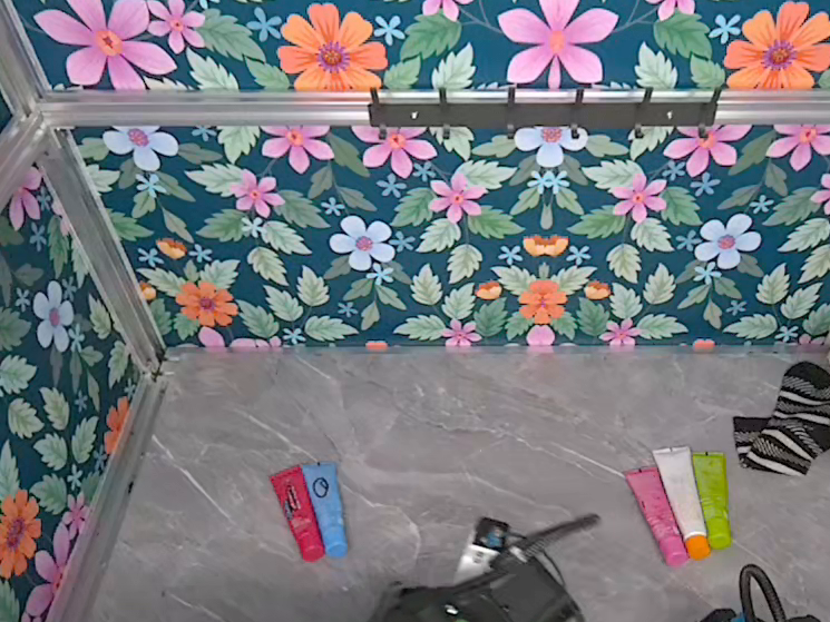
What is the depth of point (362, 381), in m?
1.19
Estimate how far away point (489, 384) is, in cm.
120.1
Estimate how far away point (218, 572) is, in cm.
99.6
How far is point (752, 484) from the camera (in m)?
1.08
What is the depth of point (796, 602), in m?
0.96
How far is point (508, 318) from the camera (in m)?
1.22
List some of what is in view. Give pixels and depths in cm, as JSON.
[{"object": "green Curaprox toothpaste tube", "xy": [711, 467], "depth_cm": 108.2}, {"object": "white tube orange cap", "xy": [680, 475], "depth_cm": 106.2}, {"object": "striped black white sock", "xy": [809, 417], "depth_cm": 111.8}]
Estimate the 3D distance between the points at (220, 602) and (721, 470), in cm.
65.3
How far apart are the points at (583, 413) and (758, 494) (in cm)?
25.9
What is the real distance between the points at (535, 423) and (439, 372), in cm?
17.2
